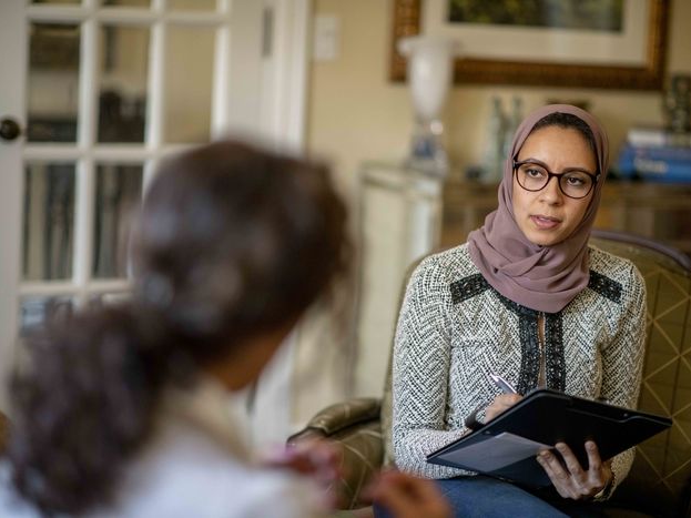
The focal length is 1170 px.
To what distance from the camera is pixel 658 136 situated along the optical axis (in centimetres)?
369

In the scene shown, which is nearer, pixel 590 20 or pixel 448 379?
pixel 448 379

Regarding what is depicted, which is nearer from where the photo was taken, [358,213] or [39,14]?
[39,14]

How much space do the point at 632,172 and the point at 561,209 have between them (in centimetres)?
165

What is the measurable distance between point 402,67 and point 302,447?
2599 millimetres

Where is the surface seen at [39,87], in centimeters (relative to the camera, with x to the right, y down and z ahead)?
(-84, -47, 320)

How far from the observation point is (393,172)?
3451 mm

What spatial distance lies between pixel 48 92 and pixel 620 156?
1768mm

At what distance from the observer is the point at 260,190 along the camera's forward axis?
3.40 feet

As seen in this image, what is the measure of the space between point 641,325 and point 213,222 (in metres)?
1.31

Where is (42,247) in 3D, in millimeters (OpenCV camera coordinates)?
(-849, -31, 3279)

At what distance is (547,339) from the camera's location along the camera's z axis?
6.76 feet

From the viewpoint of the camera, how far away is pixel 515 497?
1.93m

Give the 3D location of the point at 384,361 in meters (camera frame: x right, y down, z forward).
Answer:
(0.12, 0.31, 3.51)

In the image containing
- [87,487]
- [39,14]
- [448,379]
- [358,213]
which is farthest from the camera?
[358,213]

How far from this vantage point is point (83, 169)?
10.7ft

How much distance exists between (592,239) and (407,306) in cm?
63

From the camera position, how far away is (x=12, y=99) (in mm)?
3158

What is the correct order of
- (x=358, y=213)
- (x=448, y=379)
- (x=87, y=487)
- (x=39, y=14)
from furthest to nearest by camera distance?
(x=358, y=213), (x=39, y=14), (x=448, y=379), (x=87, y=487)

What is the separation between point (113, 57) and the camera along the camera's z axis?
327 cm

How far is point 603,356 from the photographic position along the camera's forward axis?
83.4 inches

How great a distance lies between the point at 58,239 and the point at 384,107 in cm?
109

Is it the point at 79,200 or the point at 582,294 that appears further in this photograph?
the point at 79,200
